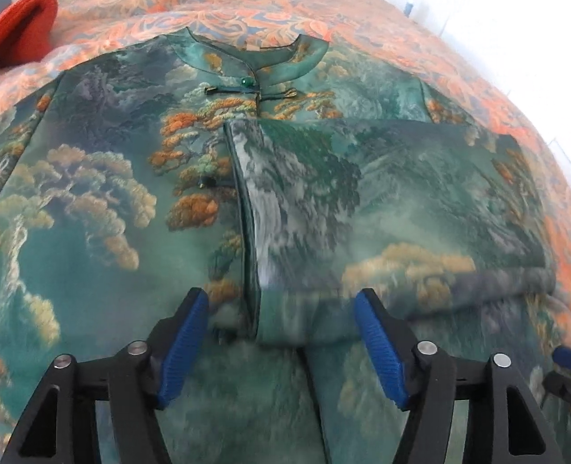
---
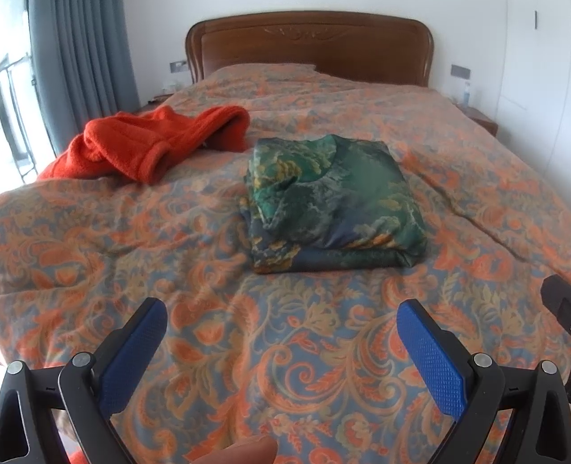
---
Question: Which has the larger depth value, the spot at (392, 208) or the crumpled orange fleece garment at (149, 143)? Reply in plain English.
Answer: Of the spot at (392, 208) and the crumpled orange fleece garment at (149, 143), the one farther from the camera is the crumpled orange fleece garment at (149, 143).

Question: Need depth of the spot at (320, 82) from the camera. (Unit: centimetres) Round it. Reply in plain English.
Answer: The spot at (320, 82) is at a depth of 143 cm.

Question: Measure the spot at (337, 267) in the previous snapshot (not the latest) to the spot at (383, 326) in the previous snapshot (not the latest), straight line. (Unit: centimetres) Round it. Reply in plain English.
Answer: The distance separating the spot at (337, 267) in the previous snapshot (not the latest) and the spot at (383, 326) in the previous snapshot (not the latest) is roughly 4 cm.

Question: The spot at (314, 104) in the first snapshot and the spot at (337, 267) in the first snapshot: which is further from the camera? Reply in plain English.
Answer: Of the spot at (314, 104) in the first snapshot and the spot at (337, 267) in the first snapshot, the more remote from the camera is the spot at (314, 104) in the first snapshot.

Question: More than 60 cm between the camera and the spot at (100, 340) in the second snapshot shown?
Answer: no

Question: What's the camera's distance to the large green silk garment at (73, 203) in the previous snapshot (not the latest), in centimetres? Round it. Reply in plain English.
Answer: In camera coordinates, the large green silk garment at (73, 203) in the previous snapshot (not the latest) has a depth of 15 cm.

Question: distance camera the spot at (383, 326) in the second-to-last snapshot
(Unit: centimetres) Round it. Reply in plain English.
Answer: Seen from the camera, the spot at (383, 326) in the second-to-last snapshot lies at a depth of 9 cm.

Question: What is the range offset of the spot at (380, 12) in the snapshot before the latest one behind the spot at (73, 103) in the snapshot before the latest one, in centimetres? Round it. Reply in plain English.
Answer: With the spot at (73, 103) in the snapshot before the latest one set to zero depth, the spot at (380, 12) in the snapshot before the latest one sits at 58 cm.

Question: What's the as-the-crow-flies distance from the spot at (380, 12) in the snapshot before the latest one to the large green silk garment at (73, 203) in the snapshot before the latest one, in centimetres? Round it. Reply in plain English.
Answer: The segment joining the spot at (380, 12) in the snapshot before the latest one and the large green silk garment at (73, 203) in the snapshot before the latest one has a length of 113 cm.

